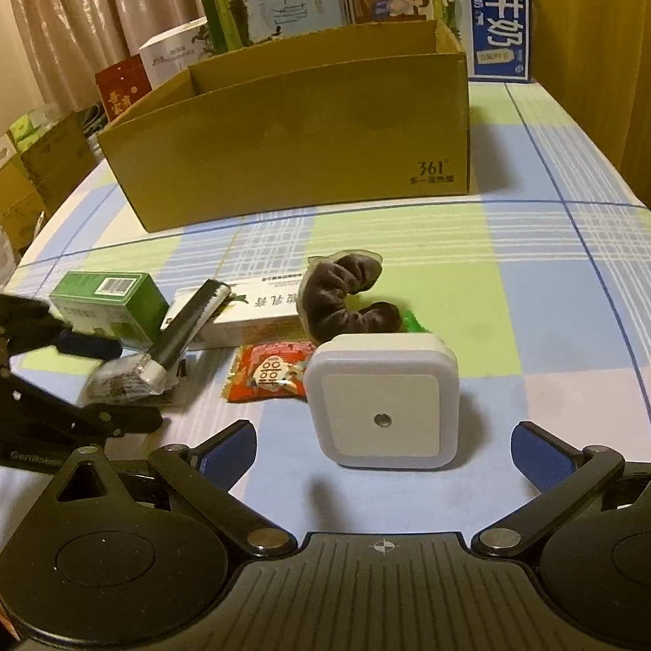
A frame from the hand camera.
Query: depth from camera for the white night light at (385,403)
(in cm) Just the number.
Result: 16.6
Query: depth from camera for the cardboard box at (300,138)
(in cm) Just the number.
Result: 29.0
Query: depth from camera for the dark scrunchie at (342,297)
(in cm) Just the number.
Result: 20.7
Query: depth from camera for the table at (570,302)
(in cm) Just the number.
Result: 24.6
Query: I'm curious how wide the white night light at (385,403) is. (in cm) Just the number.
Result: 6.6
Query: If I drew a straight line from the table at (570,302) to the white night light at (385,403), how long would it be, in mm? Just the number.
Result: 157
